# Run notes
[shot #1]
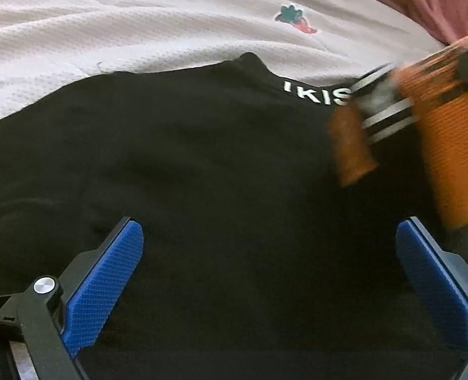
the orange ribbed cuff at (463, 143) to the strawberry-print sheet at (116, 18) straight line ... 290 millimetres
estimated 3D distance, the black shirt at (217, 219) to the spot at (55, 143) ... 107 millimetres
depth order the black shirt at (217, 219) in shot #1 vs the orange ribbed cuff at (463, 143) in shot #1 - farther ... The black shirt
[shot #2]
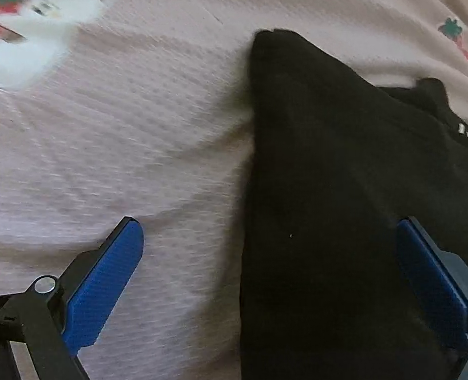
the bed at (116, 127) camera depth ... 120 millimetres
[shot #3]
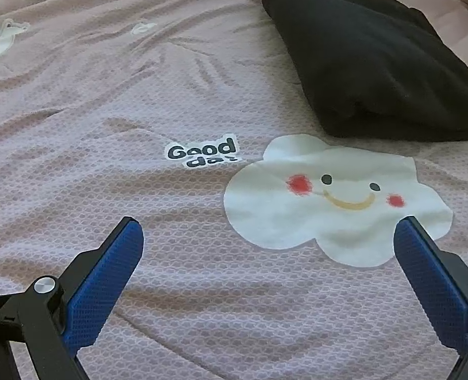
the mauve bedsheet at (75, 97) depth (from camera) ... 231 millimetres
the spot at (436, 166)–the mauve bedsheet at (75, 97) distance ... 296 millimetres
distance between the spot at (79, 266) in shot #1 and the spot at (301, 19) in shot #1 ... 388 millimetres
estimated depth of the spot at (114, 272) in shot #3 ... 94 millimetres
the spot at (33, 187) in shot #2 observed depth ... 102 millimetres
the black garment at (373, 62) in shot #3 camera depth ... 186 millimetres
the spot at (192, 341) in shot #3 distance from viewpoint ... 136 millimetres
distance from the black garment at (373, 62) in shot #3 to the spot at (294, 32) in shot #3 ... 85 millimetres
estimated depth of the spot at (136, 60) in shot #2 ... 130 millimetres
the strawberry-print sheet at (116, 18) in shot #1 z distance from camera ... 244 millimetres
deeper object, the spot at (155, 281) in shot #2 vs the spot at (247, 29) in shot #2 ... The spot at (247, 29) in shot #2
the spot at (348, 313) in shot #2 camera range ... 109 millimetres
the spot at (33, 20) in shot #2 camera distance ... 113 millimetres
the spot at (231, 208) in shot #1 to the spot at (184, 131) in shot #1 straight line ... 61 millimetres
